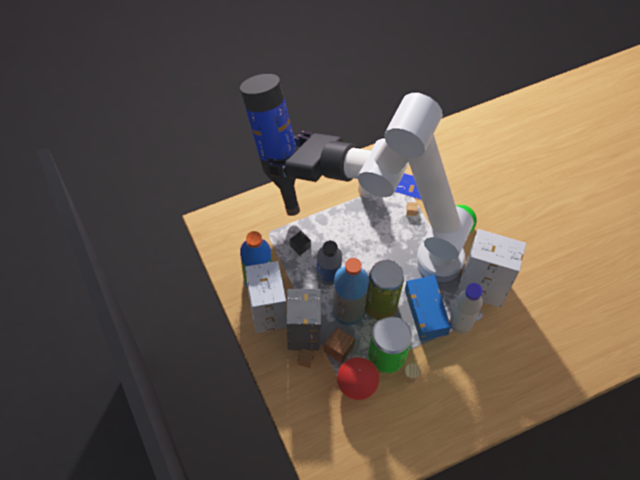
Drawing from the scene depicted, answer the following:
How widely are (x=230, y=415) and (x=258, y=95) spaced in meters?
0.991

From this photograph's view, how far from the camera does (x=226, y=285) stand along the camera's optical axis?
1.722 m

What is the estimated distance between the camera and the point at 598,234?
5.894 ft

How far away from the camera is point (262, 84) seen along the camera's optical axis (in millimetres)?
1587

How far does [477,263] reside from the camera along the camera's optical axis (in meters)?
1.590

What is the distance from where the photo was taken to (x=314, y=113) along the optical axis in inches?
106.70

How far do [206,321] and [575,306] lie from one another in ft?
3.458

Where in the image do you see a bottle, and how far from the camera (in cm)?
[350,292], 155.8 cm

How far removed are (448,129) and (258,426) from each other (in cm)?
91.3

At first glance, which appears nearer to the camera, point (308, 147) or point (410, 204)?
point (308, 147)

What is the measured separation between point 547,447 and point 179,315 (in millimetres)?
1048

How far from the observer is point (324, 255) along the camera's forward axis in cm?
164.4

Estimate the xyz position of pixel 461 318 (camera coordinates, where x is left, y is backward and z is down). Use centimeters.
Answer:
(-27.1, -162.1, 15.0)

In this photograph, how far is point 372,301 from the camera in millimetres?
1627

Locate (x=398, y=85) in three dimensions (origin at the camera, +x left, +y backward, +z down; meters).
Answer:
(-0.257, -2.772, -0.505)

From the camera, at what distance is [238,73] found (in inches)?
109.58

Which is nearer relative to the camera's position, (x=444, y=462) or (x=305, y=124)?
(x=444, y=462)

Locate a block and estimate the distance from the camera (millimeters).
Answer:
(339, 345), 1617 millimeters

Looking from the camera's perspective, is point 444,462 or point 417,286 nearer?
point 444,462
